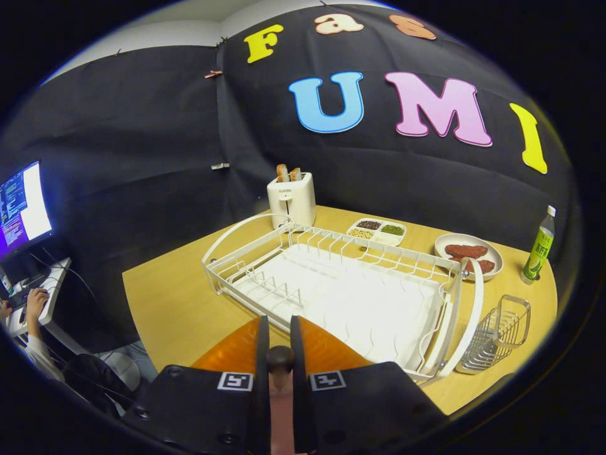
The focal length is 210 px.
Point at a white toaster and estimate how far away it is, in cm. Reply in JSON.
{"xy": [291, 194], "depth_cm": 55.6}
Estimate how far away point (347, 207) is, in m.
0.797
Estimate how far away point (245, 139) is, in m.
0.936
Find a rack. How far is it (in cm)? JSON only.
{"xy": [375, 291], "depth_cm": 33.0}
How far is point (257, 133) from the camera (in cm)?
88.8
